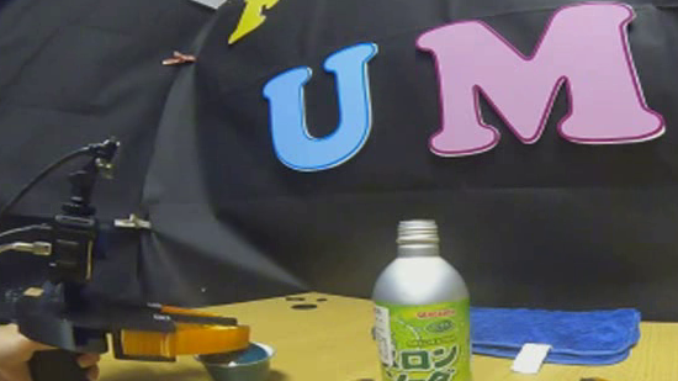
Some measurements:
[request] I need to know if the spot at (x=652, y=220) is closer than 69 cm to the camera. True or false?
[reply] True
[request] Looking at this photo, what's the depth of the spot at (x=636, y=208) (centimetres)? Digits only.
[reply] 44.2
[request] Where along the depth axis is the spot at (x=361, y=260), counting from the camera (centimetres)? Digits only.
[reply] 78.3
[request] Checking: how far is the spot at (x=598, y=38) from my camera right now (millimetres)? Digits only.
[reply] 464
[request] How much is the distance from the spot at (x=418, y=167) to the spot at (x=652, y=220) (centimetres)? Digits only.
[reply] 38.9
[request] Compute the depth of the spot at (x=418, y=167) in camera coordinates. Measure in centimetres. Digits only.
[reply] 68.6
